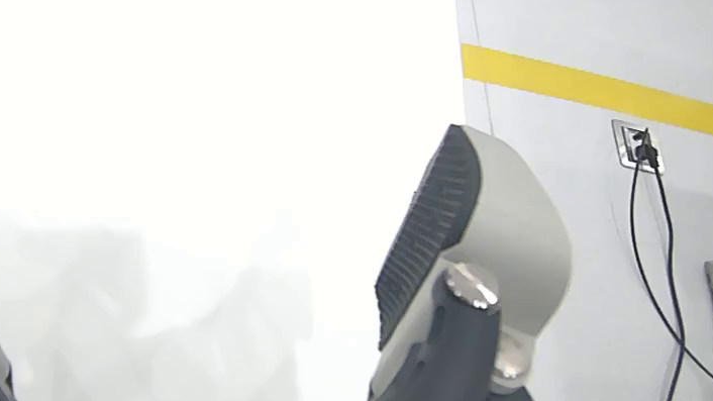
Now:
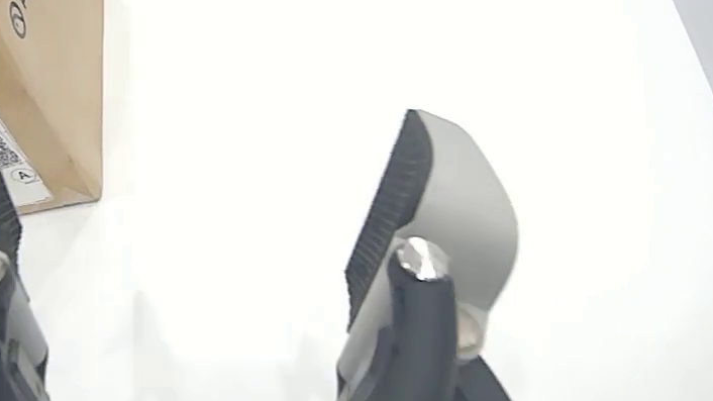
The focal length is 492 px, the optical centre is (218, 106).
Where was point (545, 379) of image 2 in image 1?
[187, 112]
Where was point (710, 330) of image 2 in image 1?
[365, 81]
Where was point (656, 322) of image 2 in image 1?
[314, 69]
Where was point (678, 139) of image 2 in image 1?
out of view
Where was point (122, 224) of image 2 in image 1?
out of view
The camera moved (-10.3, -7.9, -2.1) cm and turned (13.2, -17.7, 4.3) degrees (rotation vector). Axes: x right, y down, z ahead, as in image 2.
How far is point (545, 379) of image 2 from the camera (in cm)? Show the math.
Match in image 1: (187, 112)
Lens distortion: too large to triangulate
Estimated depth ≈ 23.1 cm
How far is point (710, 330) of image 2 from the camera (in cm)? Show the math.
Match in image 1: (365, 81)
Lens distortion: too large to triangulate
Estimated depth ≈ 22.9 cm
